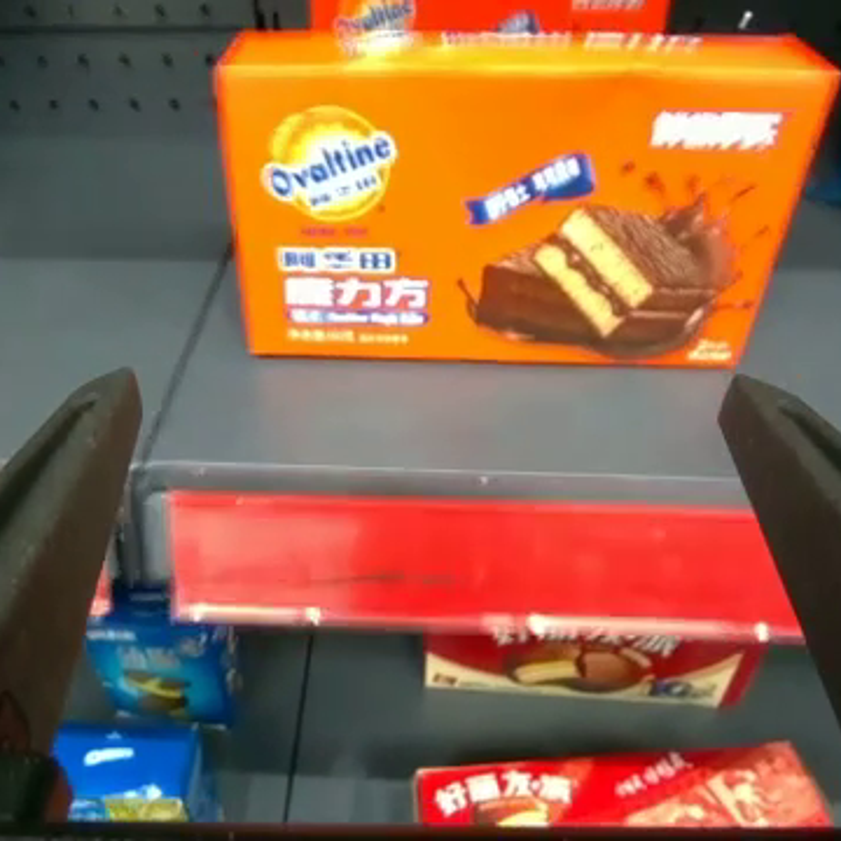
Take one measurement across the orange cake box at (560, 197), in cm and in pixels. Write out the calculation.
Physical span ≈ 17.6 cm
Edge pixels: (229, 190), (794, 202)
Span in pixels = √((794 - 229)² + (202 - 190)²) = 565 px
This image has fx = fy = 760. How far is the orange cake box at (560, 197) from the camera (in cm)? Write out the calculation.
Distance = focal length · physical span / span in pixels = 760 · 17.6 / 565 = 23.7 cm
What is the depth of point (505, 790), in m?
0.47
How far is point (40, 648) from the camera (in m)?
0.08
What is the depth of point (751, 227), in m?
0.24
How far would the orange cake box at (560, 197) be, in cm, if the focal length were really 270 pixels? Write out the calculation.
Distance = focal length · physical span / span in pixels = 270 · 17.6 / 565 = 8.4 cm
